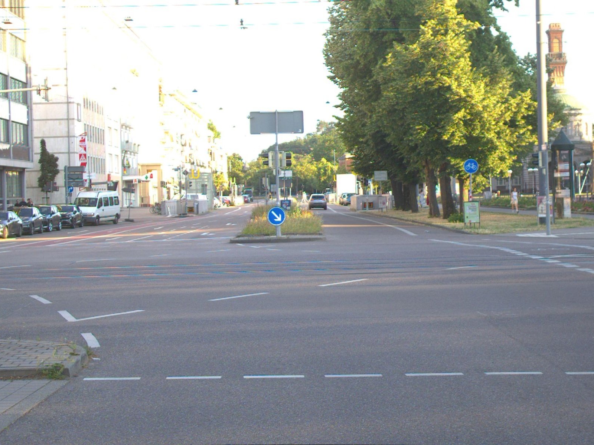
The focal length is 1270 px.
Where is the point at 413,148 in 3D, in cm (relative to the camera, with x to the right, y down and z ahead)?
(700, -440, 7612)

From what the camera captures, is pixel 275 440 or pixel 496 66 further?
pixel 496 66

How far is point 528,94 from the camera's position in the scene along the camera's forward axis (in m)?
61.7

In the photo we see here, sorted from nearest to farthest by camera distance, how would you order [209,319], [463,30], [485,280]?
1. [209,319]
2. [485,280]
3. [463,30]

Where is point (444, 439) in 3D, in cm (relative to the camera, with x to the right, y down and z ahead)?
(96, 140, 824)

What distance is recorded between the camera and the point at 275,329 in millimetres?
15067

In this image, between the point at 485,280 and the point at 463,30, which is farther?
the point at 463,30

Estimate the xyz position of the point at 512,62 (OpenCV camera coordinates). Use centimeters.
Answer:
(1046, -773, 6176)

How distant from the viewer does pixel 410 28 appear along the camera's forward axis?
6940 cm

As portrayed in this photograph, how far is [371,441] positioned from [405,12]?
61.2 metres

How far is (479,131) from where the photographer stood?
6165 cm

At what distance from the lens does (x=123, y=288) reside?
68.6 feet

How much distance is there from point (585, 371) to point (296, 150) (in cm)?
3616

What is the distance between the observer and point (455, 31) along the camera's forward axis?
61.1 meters

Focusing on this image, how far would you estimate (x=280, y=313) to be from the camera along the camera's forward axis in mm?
16829

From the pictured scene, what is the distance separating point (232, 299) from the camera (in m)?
18.8

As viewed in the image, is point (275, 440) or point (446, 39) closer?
point (275, 440)

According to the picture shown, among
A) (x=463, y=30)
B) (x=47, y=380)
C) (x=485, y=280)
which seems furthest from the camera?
(x=463, y=30)

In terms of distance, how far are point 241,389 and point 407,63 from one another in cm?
5570

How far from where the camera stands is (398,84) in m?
67.6

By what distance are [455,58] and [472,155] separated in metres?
4.83

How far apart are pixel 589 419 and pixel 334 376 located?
2848 mm

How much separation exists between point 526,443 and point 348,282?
13705mm
